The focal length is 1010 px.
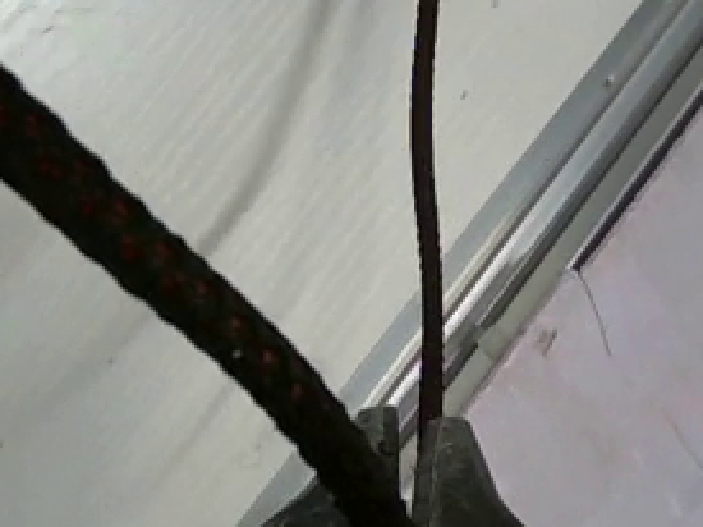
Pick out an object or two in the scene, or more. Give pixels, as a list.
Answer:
- thin strand (425, 85)

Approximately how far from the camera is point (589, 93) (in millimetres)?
284

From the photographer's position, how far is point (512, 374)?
11.89 inches

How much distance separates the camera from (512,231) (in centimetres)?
28.4

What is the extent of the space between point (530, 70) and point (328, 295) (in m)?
0.081

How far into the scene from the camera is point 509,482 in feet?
1.051

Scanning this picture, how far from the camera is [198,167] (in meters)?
0.218

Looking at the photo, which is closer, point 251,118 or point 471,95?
point 251,118

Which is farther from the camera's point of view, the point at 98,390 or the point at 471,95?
the point at 471,95

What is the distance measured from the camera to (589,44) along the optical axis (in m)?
0.277

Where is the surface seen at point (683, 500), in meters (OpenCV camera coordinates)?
(0.139, 0.099, 0.404)

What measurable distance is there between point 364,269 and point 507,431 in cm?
8.7

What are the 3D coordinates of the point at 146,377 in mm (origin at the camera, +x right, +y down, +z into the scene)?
(-45, 26, 227)

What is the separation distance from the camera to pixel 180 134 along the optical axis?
0.699ft

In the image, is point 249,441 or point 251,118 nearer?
point 251,118

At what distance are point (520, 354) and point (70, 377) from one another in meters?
0.138

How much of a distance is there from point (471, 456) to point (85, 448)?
4.97 inches

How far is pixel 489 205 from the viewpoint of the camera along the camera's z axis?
0.900ft
